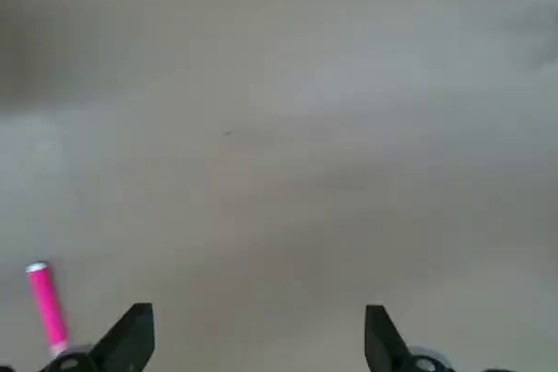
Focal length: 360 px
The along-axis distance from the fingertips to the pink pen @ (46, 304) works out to 23.5 cm.
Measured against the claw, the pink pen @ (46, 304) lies left.
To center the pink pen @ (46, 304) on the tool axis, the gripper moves 26.3 cm to the left and 10.8 cm down.
